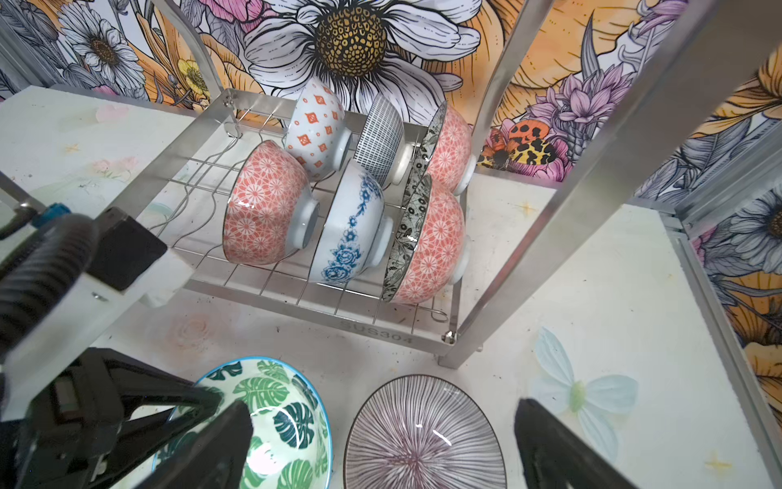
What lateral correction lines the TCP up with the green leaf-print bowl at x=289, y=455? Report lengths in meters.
left: 0.074

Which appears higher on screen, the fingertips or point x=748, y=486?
the fingertips

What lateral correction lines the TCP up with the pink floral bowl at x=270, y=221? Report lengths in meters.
left: 0.092

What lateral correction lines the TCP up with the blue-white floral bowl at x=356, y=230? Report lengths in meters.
left: 0.019

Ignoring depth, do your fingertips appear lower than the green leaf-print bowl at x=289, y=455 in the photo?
no

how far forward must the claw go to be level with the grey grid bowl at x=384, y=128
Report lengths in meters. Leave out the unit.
0.251

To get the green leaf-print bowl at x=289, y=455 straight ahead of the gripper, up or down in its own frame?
down

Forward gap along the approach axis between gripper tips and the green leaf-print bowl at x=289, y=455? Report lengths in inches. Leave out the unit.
2.8

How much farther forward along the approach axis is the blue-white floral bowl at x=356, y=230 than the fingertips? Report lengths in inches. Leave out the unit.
5.6

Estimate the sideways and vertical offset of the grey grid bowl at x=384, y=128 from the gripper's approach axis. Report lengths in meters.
right: 0.005 and up: 0.073

